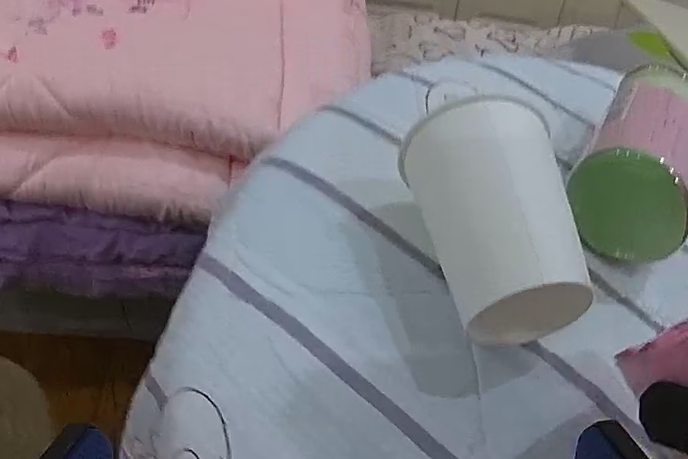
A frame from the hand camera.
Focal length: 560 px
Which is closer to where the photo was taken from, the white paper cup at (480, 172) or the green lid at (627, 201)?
the white paper cup
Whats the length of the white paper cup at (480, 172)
0.100 m
